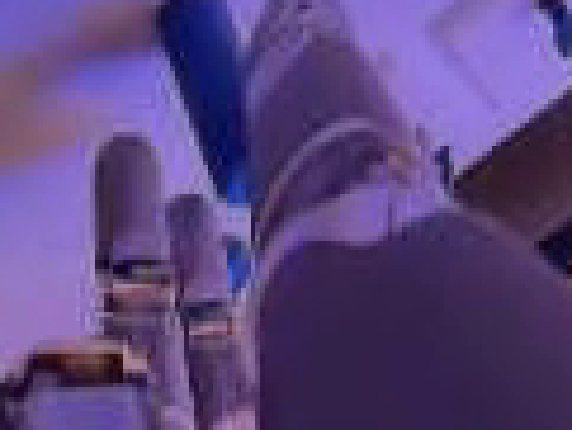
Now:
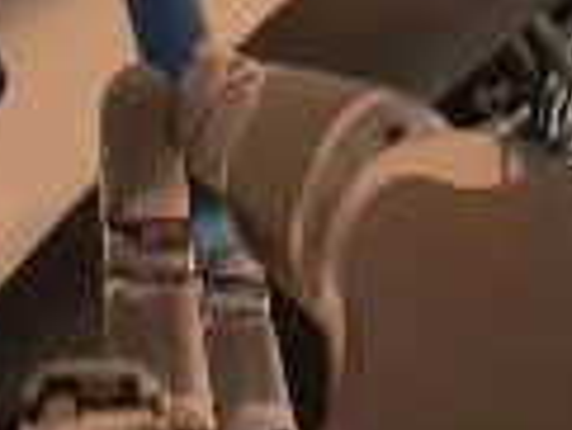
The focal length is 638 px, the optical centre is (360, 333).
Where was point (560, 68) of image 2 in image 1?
out of view
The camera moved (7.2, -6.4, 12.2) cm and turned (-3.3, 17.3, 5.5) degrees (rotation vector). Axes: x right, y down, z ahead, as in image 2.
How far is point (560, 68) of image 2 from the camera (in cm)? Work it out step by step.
Same point in image 1: out of view, so can't triangulate
Depth by eye ~ 130.0 cm
